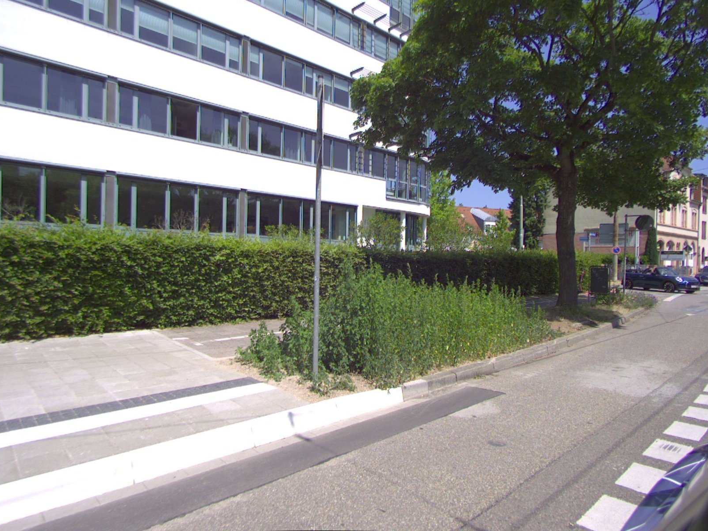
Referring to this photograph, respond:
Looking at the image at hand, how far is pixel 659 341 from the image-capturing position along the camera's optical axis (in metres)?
9.22

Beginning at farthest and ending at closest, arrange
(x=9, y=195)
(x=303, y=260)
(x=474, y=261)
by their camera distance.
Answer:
(x=9, y=195) > (x=474, y=261) > (x=303, y=260)

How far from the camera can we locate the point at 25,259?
6.46 m

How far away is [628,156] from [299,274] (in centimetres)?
1088

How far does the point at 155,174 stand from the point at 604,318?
14771mm

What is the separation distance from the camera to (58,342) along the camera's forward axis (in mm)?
6470

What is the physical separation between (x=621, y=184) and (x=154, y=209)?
62.7 ft

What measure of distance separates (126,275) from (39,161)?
8.35 meters

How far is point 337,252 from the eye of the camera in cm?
1111

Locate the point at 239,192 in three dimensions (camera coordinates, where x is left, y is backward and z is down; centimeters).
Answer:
(476, -1788, -293)

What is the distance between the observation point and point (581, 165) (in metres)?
14.3

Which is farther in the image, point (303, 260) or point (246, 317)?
point (303, 260)

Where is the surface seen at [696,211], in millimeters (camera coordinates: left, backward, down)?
(-43028, -58607, -6538)

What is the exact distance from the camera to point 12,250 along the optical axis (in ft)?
20.9

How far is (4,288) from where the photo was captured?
6.29 metres

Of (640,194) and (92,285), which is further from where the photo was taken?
(640,194)

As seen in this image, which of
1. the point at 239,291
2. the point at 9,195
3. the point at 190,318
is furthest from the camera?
the point at 9,195

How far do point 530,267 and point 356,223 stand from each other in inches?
337

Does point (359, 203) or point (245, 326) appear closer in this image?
point (245, 326)

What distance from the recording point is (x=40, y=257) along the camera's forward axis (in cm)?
662

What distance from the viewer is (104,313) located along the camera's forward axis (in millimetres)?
7366

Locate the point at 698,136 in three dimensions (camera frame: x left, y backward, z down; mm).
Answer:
(-10085, -13636, -3670)

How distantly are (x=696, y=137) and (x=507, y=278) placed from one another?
686cm
